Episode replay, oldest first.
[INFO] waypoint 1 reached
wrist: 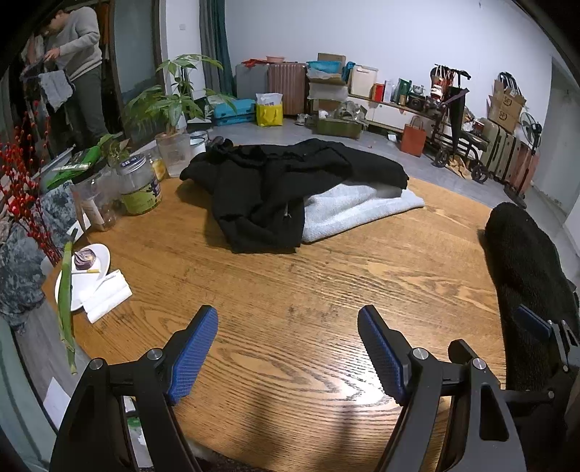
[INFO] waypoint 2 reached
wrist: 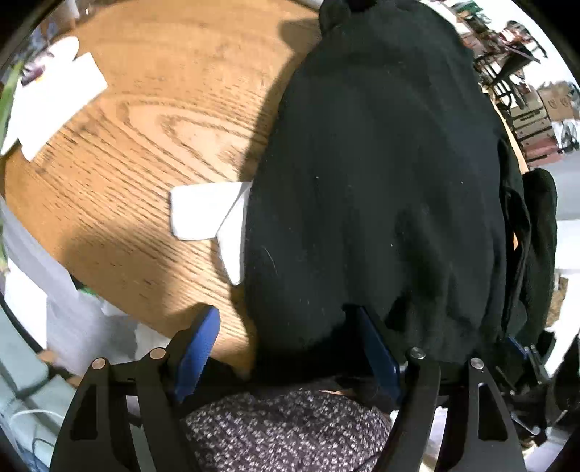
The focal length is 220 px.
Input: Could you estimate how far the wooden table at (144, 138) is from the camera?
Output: It's 9.6 cm away.
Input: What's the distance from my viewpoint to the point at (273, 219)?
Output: Approximately 10.7 cm.
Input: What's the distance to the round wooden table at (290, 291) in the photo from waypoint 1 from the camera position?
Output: It's about 33.4 cm away.
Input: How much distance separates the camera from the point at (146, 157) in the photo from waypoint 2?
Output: Somewhere near 9.6 cm.
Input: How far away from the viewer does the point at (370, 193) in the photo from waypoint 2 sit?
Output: Roughly 10.8 cm.
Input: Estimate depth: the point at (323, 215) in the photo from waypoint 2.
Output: Around 10.7 cm.
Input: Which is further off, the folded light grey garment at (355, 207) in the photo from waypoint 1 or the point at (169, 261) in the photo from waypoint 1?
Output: That would be the folded light grey garment at (355, 207) in the photo from waypoint 1.
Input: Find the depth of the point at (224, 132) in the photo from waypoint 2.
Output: It's roughly 10.7 cm from the lens.
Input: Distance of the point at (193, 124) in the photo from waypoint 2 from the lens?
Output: It's about 10.2 cm away.
